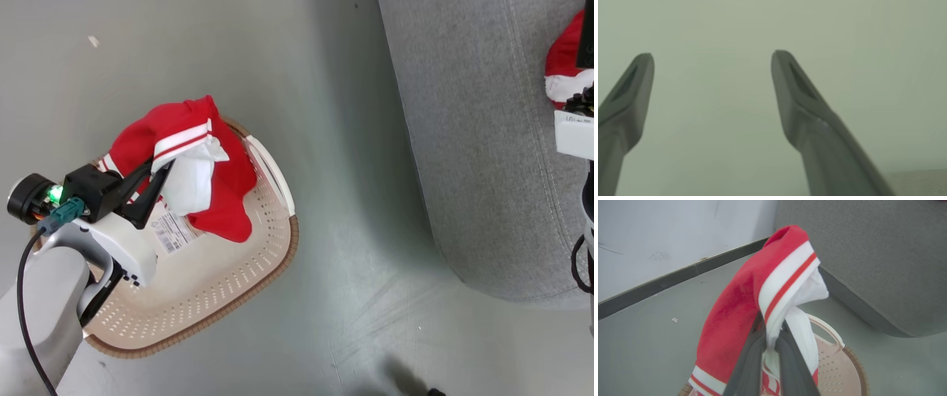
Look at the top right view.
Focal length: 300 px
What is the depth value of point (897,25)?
Estimated at 38.2 centimeters.

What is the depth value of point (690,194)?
Estimated at 48.2 centimeters.

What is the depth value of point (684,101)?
Estimated at 40.7 centimeters.

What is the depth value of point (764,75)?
Estimated at 39.8 centimeters.

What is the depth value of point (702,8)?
Estimated at 35.1 centimeters.

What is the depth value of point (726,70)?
Estimated at 39.0 centimeters.

